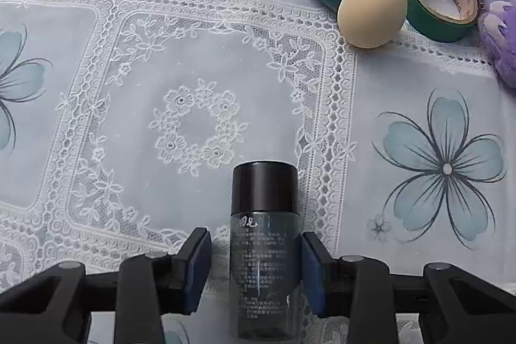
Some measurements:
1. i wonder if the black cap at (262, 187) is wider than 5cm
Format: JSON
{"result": false}
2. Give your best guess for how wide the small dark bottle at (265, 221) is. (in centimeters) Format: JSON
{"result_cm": 2.5}
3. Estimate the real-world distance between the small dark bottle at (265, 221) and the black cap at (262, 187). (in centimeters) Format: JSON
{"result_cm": 1.3}
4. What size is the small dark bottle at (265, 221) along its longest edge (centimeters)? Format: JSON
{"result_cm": 6.7}
